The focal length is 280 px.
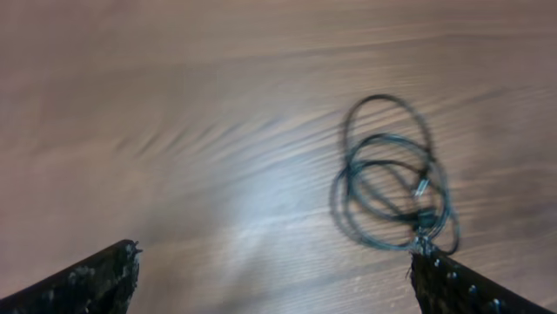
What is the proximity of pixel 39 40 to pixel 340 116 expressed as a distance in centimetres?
37.5

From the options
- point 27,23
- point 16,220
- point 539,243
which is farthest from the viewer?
point 539,243

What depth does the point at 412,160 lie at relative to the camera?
36.7 centimetres

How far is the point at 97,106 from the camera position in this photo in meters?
0.322

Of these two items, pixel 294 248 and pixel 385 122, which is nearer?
pixel 294 248

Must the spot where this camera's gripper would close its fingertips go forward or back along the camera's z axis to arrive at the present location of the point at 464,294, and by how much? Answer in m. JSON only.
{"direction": "back", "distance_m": 0.026}

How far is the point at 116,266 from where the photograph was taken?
0.268 ft

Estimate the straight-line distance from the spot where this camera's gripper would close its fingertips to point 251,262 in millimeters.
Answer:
225

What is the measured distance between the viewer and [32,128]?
30.5cm

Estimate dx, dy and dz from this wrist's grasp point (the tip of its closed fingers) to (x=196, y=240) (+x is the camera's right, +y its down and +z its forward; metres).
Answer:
(-0.088, 0.054, 0.205)

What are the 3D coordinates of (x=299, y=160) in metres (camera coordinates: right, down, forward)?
(0.024, 0.003, 0.343)

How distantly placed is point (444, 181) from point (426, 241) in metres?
0.084

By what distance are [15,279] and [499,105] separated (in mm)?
627

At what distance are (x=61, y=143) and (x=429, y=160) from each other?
441mm

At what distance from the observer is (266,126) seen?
1.140 ft

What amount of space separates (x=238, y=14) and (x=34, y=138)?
28.4cm

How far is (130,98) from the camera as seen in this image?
330 mm

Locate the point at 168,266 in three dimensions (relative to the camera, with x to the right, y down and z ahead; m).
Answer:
(-0.115, 0.112, 0.290)

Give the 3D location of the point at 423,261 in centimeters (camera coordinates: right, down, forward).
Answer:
(4.5, 3.2, 8.8)

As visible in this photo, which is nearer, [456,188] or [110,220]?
[110,220]

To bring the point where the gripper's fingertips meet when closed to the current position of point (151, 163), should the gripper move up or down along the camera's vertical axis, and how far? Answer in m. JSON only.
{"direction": "up", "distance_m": 0.027}

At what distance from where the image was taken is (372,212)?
1.114 ft

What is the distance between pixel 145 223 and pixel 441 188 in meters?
0.358

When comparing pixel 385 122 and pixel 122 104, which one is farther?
pixel 385 122

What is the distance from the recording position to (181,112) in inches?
13.21

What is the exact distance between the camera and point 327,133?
0.358m

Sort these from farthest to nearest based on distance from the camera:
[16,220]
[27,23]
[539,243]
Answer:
[539,243] → [27,23] → [16,220]
